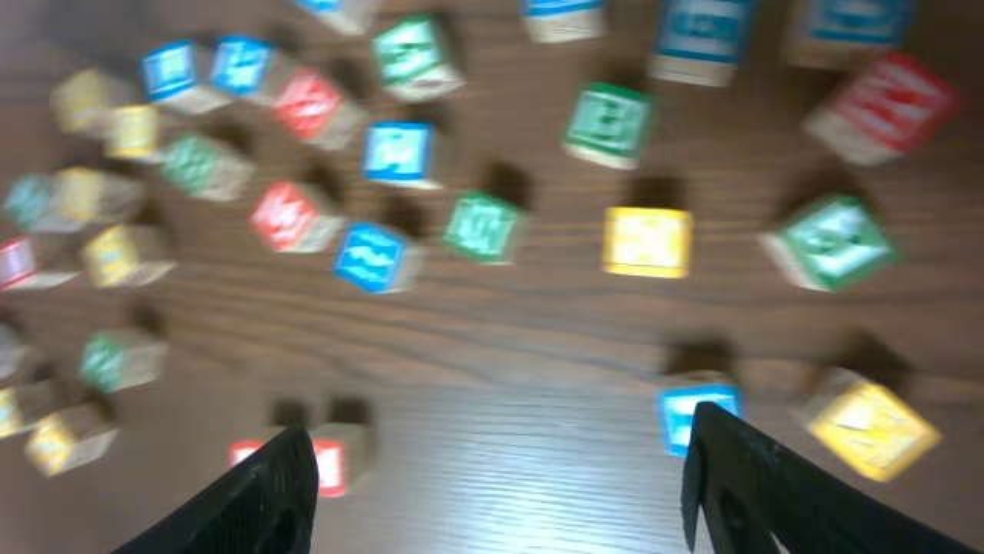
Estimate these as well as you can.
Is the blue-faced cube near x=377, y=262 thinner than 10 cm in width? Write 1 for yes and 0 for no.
1
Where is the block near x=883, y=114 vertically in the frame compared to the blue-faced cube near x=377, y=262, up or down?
Up.
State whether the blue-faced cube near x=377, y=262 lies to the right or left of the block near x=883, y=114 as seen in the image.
Left.
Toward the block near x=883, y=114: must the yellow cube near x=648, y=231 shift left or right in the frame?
Right.
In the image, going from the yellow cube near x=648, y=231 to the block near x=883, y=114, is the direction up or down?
Up.
